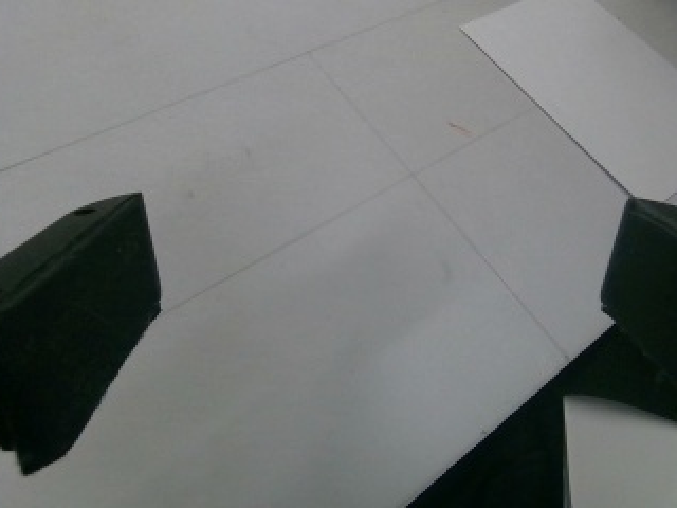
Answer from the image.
<question>Depth reading at the surface at (x=580, y=83)? A rough figure will do. Reply in plain English.</question>
<answer>26 centimetres from the camera.</answer>
<question>Depth reading at the surface at (x=134, y=257)? A rough figure will do. Reply in plain English.</question>
<answer>8 centimetres from the camera.</answer>
<question>Depth reading at the surface at (x=11, y=60)? A rough figure will do. Reply in plain English.</question>
<answer>22 centimetres from the camera.</answer>
<question>Depth reading at the surface at (x=263, y=26)? A rough figure will do. Reply in plain English.</question>
<answer>25 centimetres from the camera.</answer>
<question>Depth reading at the surface at (x=565, y=259)? A rough figure will do. Reply in plain English.</question>
<answer>21 centimetres from the camera.</answer>
<question>Depth reading at the surface at (x=303, y=379)? A rough figure will do. Reply in plain English.</question>
<answer>17 centimetres from the camera.</answer>
